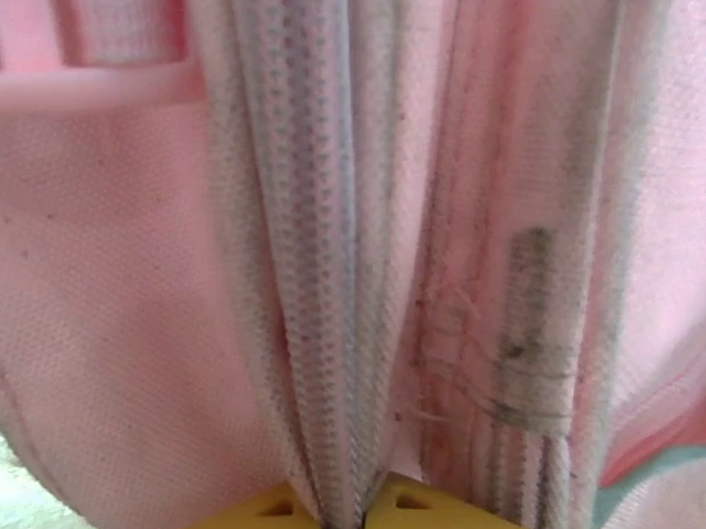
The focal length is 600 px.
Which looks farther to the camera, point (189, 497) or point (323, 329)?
point (189, 497)

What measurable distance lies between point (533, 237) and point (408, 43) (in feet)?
0.091

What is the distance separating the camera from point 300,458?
75 millimetres

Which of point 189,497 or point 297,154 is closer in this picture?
point 297,154

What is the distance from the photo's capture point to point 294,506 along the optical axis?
7.9cm

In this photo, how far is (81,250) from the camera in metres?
0.077

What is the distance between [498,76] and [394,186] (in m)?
0.019

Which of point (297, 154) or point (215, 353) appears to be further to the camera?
point (215, 353)

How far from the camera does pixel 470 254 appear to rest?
79 millimetres

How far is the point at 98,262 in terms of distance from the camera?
7.8 centimetres

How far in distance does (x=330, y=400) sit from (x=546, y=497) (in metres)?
0.035

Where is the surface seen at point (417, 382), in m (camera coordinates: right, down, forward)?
(0.009, 0.017, 0.085)

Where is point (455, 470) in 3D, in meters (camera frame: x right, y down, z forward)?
(0.015, 0.030, 0.086)

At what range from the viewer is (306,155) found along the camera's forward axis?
6.2 centimetres

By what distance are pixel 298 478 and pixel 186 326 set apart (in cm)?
2.6

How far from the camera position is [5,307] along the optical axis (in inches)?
2.99

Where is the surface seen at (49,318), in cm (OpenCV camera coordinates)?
(-4.1, 0.7, 7.8)

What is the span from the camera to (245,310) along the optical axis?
2.79 inches

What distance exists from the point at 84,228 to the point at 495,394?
5.8 cm

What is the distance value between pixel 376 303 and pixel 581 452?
37mm

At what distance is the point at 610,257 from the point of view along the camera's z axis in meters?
0.076
